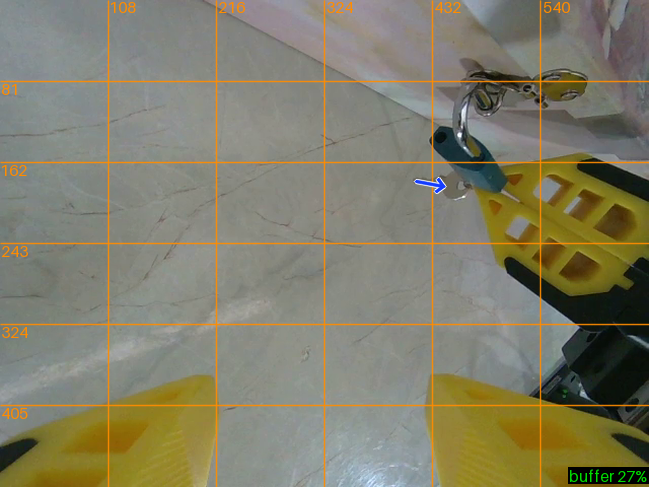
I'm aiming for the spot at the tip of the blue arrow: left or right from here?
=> Right
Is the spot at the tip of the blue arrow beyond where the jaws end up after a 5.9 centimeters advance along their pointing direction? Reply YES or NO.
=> YES
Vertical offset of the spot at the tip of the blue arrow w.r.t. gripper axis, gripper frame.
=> 0.4 centimeters up
